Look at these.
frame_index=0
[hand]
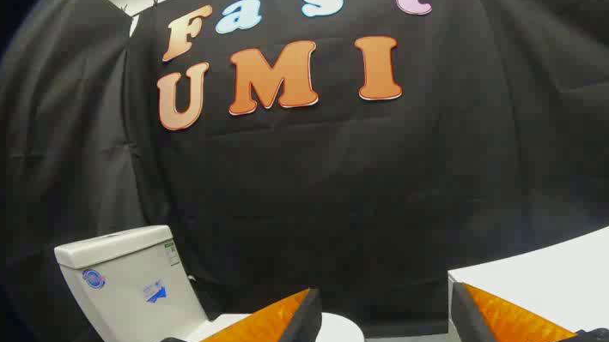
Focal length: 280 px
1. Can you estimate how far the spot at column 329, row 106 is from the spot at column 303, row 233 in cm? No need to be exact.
~63 centimetres
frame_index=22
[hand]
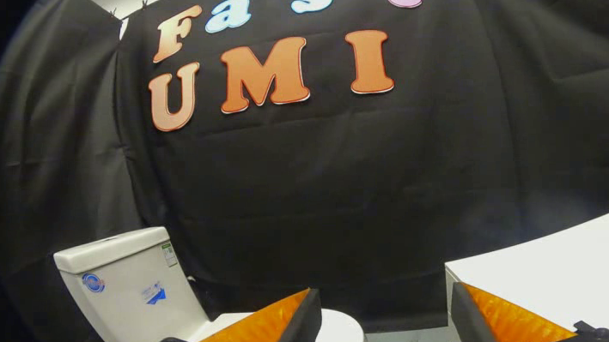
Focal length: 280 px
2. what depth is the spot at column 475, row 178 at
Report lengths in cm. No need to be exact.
The spot at column 475, row 178 sits about 101 centimetres away.
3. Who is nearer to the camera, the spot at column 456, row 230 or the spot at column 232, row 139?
The spot at column 456, row 230 is closer.
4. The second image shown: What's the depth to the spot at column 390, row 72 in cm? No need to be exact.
109 centimetres, roughly.
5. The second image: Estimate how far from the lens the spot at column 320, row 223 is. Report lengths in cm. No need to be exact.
The depth is 117 centimetres.
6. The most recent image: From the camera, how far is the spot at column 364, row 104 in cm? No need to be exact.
The camera is 112 centimetres from the spot at column 364, row 104.
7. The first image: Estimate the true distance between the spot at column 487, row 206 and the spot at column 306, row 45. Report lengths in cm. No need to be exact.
Best guess: 116 centimetres.
